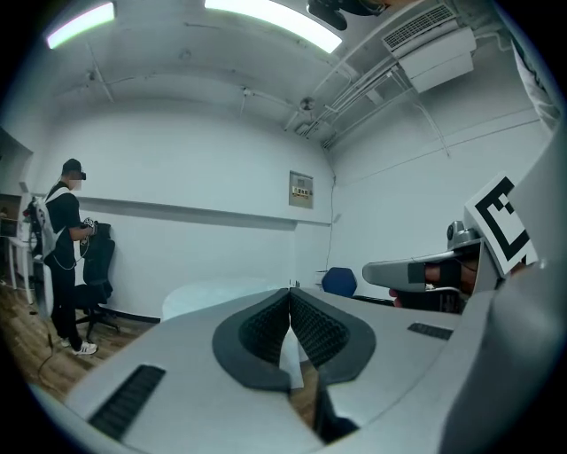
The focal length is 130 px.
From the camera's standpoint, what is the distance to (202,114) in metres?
1.315

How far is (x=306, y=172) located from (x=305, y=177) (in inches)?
3.86

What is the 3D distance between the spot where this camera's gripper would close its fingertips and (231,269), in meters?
1.634

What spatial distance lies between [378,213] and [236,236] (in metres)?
1.852

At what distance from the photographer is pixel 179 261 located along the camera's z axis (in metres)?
1.246

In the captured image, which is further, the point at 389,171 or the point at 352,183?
the point at 352,183

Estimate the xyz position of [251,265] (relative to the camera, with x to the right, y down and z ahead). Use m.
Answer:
(-0.439, 0.523, 1.637)

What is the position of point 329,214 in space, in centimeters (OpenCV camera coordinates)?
(72.6, -17.7, 215.9)

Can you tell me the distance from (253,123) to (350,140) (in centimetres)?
159.6

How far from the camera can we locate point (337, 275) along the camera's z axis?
1.559 m

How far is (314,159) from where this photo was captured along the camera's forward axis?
7.001 ft

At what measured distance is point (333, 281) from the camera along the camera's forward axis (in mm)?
1527

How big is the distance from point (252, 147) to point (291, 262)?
5.575 ft

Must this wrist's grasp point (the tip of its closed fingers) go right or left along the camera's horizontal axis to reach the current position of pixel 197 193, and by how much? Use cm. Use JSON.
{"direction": "left", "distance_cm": 96.8}

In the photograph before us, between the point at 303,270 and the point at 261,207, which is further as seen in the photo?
the point at 303,270

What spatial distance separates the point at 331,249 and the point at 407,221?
1.210 m

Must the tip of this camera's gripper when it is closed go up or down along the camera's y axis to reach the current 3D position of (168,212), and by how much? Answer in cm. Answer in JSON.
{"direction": "up", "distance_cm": 19.5}

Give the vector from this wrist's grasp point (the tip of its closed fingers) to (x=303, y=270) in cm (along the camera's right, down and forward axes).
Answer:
(25.7, 61.7, 179.7)

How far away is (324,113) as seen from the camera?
160.7 cm

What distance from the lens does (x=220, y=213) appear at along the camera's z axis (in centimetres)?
152.7

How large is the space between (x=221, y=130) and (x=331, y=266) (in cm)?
259.1

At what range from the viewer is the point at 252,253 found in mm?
1664

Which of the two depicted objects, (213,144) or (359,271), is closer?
(213,144)

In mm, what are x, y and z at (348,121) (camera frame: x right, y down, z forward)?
(1104, -1804, 1870)

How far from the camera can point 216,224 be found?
149.4 centimetres
